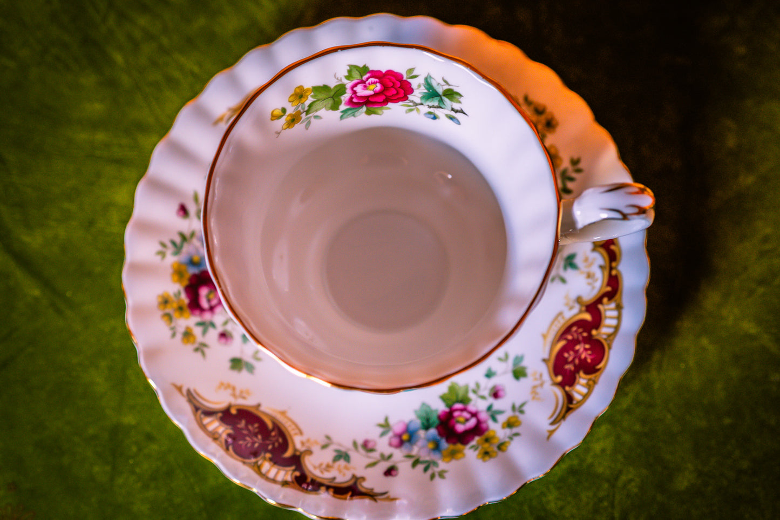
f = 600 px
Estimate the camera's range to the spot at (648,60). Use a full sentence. The depth of the spot at (648,60) is 7.7 in.
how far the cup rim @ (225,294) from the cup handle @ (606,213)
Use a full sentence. A string stretched from the cup rim @ (225,294) to the cup handle @ (606,213) would measure 3.4 in.
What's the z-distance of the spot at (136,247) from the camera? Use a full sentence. The spot at (136,247) appears at a camera distance of 6.5 in.
